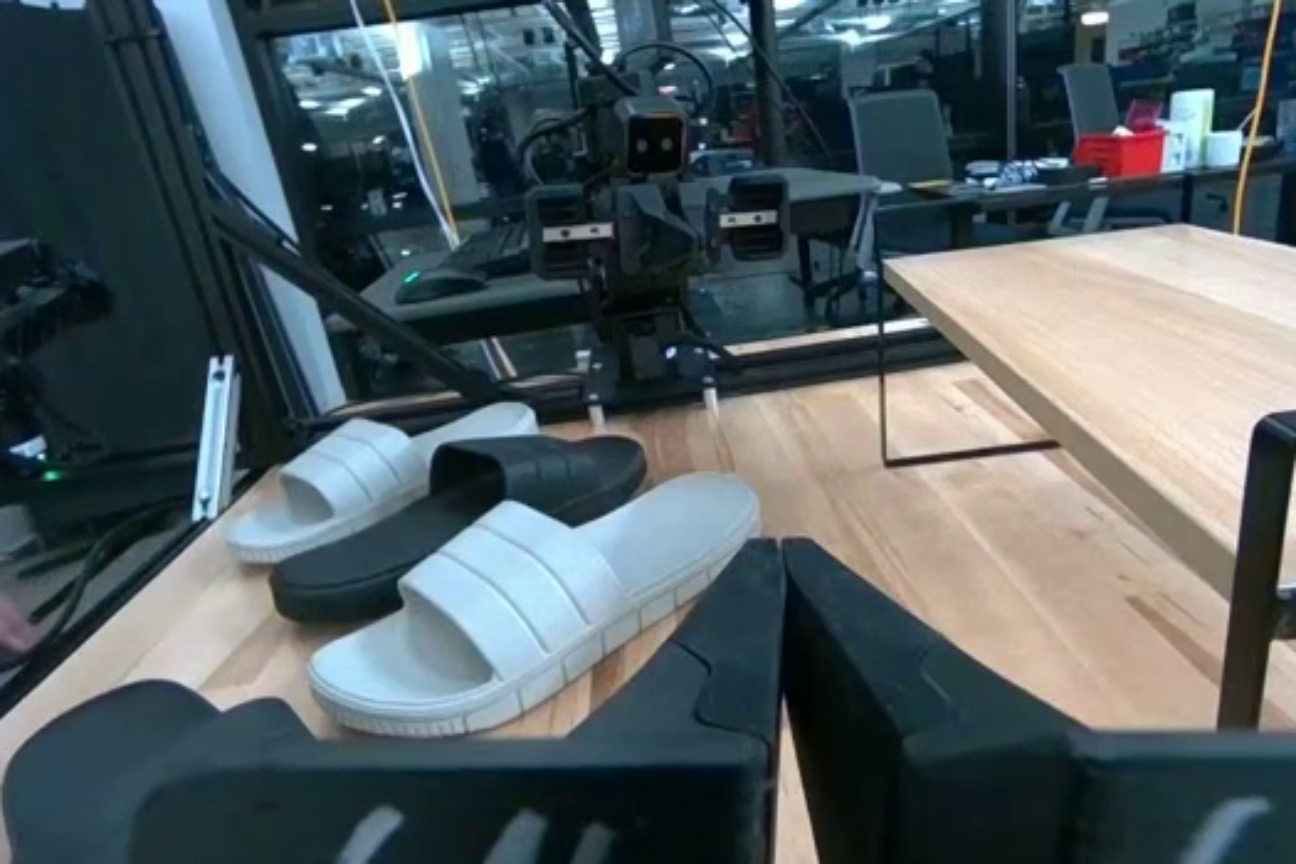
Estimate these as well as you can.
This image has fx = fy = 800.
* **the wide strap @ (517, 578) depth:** 0.378 m
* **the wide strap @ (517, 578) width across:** 0.072 m
